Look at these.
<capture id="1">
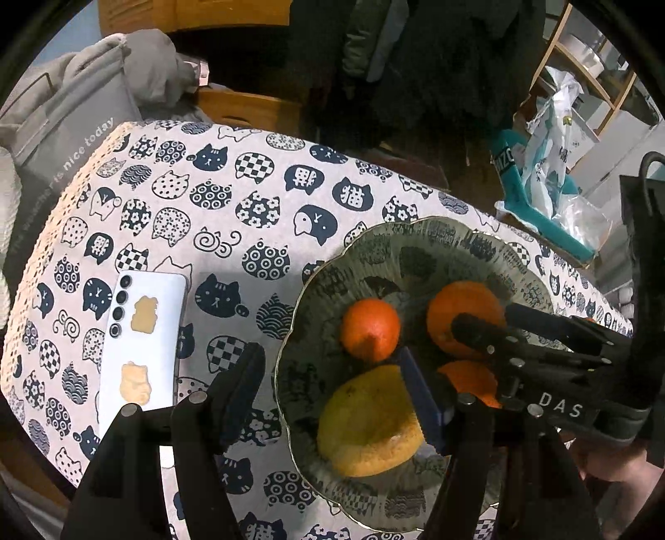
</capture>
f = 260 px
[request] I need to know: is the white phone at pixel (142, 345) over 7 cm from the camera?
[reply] yep
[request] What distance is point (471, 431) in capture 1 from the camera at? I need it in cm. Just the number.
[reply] 6
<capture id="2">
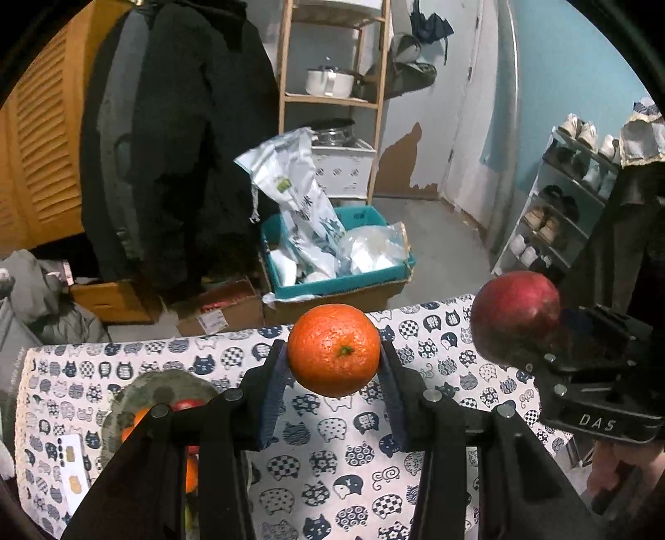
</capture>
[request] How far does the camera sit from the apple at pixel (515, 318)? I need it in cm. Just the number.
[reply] 13
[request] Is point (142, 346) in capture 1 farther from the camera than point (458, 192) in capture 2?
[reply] nope
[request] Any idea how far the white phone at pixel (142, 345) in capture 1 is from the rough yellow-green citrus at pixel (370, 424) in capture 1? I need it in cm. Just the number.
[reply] 18
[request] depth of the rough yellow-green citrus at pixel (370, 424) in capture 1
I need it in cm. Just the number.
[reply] 12
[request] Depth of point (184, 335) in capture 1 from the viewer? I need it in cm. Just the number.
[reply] 18
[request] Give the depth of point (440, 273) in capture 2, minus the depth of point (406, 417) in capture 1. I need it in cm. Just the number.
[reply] 107
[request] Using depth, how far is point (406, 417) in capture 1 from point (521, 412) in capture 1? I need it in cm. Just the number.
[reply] 7
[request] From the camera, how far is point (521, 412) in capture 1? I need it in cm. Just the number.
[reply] 6
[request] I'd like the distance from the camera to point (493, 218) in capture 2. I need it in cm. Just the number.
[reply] 133
